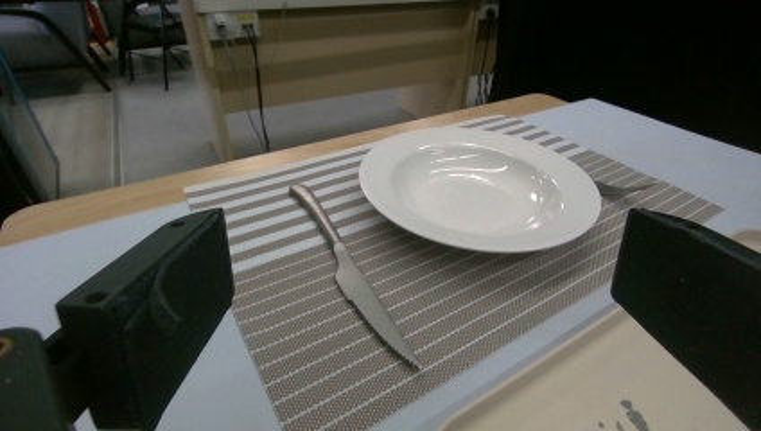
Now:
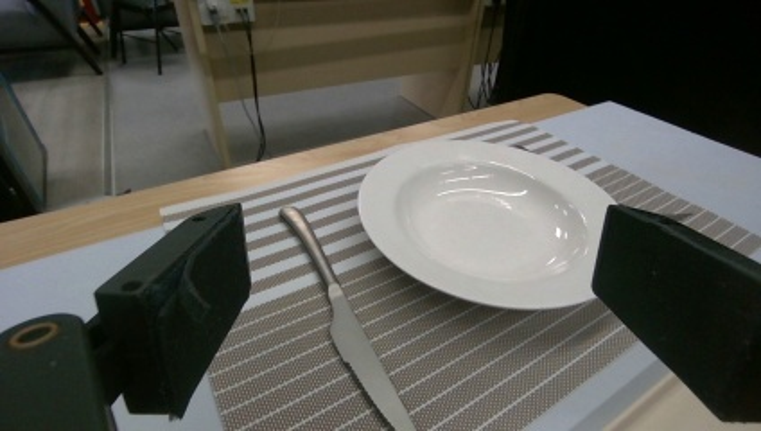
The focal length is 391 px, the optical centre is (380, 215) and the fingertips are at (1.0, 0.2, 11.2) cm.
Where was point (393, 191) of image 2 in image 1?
[391, 169]
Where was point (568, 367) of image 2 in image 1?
[543, 303]
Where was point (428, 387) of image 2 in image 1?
[421, 318]
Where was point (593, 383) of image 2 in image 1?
[563, 315]
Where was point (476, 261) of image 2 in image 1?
[465, 223]
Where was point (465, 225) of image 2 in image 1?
[454, 196]
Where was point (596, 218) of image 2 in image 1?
[568, 185]
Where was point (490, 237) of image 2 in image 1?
[476, 205]
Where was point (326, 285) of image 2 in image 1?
[332, 244]
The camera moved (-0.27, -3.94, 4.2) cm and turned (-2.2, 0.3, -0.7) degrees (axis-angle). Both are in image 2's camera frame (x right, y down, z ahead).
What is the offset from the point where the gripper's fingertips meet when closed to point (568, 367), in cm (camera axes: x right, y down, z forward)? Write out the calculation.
In image 1: (543, 303)
Lens distortion: small
With the camera's turn undone = (543, 303) rotated by (2.2, -0.3, 0.7) degrees = (538, 289)
Parallax in y = 289 - 367 = -78 px
Pixels from centre = 289 - 215 = 74 px
Depth = (focal length * move down - pixels from centre * move ahead) / parallax = (391 * (-3.94) - 74 * 4.2) / (-78) = (-1540.54 - 310.8) / (-78) = -1851.34 / (-78) = 23.7 cm
Right of the camera = (x - centre x) * depth / focal length = (568 - 380) * 23.7 / 391 = 11.4 cm
Down from the camera = (y - centre y) * depth / focal length = (367 - 215) * 23.7 / 391 = 9.2 cm
From the fingertips = (right, down, depth) - fingertips = (11.4, 9.2, 23.7) - (1.0, 0.2, 11.2) = (10.4, 9.0, 12.5) cm
If I closed now, would that point be between the fingertips? no
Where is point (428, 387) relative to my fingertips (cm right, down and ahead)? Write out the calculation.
In image 1: (421, 318)
Lens distortion: small
With the camera's turn undone = (421, 318) rotated by (2.2, -0.3, 0.7) degrees = (417, 303)
Parallax in y = 303 - 387 = -84 px
Pixels from centre = 303 - 215 = 88 px
Depth = (focal length * move down - pixels from centre * move ahead) / parallax = (391 * (-3.94) - 88 * 4.2) / (-84) = (-1540.54 - 369.6) / (-84) = -1910.14 / (-84) = 22.7 cm
Right of the camera = (x - centre x) * depth / focal length = (428 - 380) * 22.7 / 391 = 2.8 cm
Down from the camera = (y - centre y) * depth / focal length = (387 - 215) * 22.7 / 391 = 10.0 cm
From the fingertips = (right, down, depth) - fingertips = (2.8, 10.0, 22.7) - (1.0, 0.2, 11.2) = (1.8, 9.8, 11.5) cm
If I closed now, would that point be between the fingertips? no
